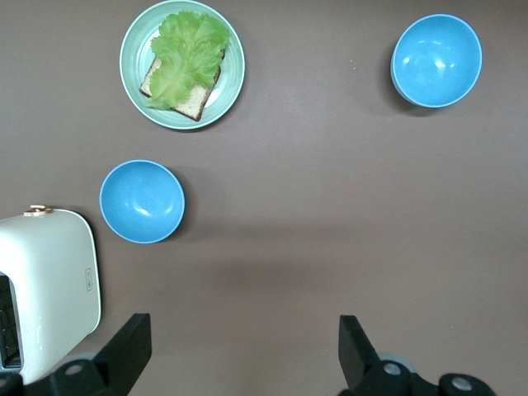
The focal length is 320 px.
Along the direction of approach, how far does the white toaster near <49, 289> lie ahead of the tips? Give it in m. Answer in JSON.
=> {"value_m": 0.271}
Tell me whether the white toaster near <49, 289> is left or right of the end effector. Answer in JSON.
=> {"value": "left"}
